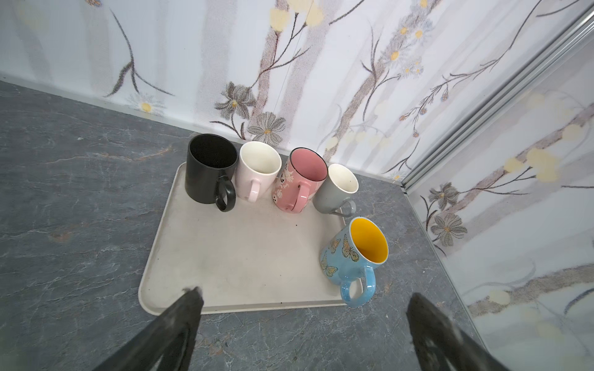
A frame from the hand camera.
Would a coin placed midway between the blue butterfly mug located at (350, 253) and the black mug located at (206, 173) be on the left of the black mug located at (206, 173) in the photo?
No
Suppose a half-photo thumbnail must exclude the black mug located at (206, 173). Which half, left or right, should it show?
Right
